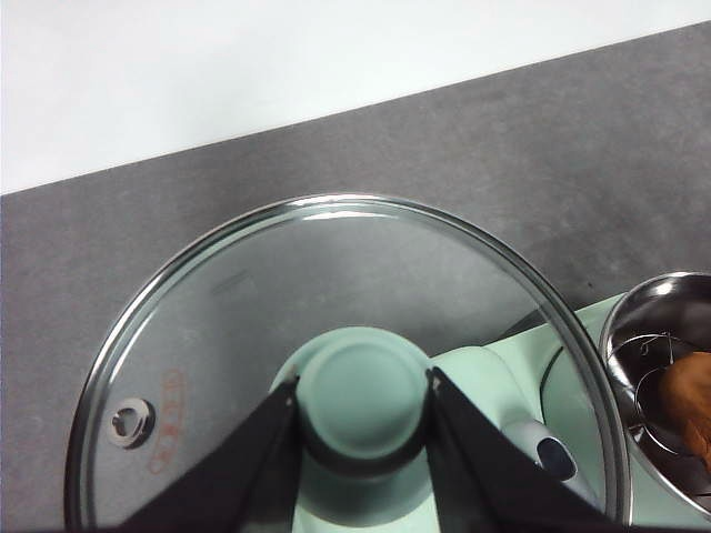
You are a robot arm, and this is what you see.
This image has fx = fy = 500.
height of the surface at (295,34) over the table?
11.0 cm
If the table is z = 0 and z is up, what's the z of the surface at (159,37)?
13.4 cm
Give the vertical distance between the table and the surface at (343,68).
5.9 cm
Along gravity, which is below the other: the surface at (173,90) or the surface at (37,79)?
the surface at (173,90)
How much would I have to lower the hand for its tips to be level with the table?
30.2 cm
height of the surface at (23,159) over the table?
3.8 cm
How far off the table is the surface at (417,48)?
6.1 cm
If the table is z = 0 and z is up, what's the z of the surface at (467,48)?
4.5 cm
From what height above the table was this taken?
42.4 cm
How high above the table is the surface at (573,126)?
0.0 cm
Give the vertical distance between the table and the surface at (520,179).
0.0 cm
